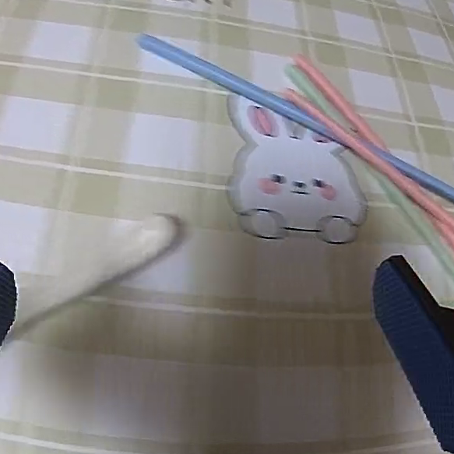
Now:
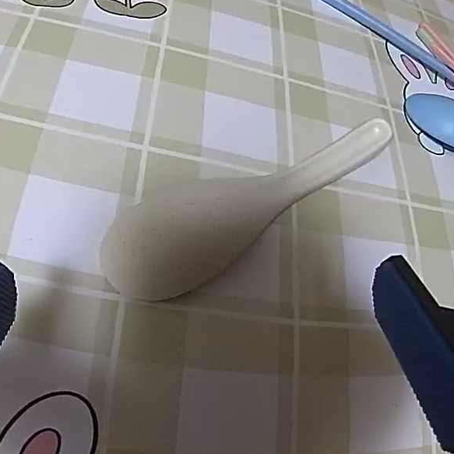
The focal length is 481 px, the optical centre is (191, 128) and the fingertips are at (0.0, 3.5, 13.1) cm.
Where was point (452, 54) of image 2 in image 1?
[334, 92]
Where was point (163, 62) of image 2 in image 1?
out of view
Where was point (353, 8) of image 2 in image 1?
[193, 60]
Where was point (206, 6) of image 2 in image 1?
[5, 91]
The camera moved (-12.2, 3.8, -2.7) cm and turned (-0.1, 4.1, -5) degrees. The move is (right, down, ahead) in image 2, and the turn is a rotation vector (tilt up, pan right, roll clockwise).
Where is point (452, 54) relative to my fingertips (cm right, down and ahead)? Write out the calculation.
Match in image 1: (334, 92)
Lens distortion: too large to triangulate
Depth by eye ≈ 30.3 cm
Right of the camera ≈ 18.6 cm
Down from the camera ≈ -5.3 cm
From the fingertips = (right, down, depth) - fingertips = (18.6, -5.3, 30.3) - (0.0, 3.5, 13.1) = (18.6, -8.8, 17.2) cm
Between the fingers? no
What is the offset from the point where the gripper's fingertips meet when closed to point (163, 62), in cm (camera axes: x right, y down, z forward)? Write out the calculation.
Match in image 1: out of view, so can't triangulate
Depth by eye ≈ 22.7 cm
Right of the camera = (x - centre x) · depth / focal length = (163 - 191) · 22.7 / 481 = -1.3 cm
Down from the camera = (y - centre y) · depth / focal length = (62 - 128) · 22.7 / 481 = -3.1 cm
From the fingertips = (right, down, depth) - fingertips = (-1.3, -3.1, 22.7) - (0.0, 3.5, 13.1) = (-1.3, -6.6, 9.6) cm
Between the fingers? no
